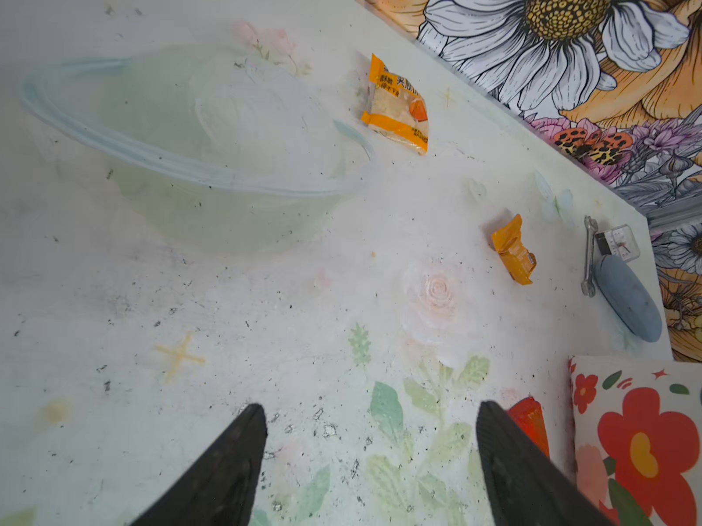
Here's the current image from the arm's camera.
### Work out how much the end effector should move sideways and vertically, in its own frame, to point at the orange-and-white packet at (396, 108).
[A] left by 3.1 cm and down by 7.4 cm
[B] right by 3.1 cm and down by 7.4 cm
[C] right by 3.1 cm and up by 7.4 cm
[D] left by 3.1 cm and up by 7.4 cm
C

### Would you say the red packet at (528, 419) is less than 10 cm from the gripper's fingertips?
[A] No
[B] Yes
A

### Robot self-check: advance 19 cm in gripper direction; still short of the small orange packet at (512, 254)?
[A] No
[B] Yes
B

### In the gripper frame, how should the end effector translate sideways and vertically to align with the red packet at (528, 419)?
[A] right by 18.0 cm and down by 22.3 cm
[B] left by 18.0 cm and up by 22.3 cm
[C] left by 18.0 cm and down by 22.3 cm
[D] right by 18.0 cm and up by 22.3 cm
A

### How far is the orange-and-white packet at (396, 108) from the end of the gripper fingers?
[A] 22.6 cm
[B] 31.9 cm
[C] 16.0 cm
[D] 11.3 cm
B

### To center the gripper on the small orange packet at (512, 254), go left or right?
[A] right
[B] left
A

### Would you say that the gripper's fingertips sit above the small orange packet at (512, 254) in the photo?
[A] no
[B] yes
A

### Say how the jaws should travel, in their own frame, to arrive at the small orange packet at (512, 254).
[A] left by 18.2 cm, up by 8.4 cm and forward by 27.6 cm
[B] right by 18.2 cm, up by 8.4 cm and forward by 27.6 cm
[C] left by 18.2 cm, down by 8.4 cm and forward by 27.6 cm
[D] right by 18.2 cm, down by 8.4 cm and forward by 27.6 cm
D

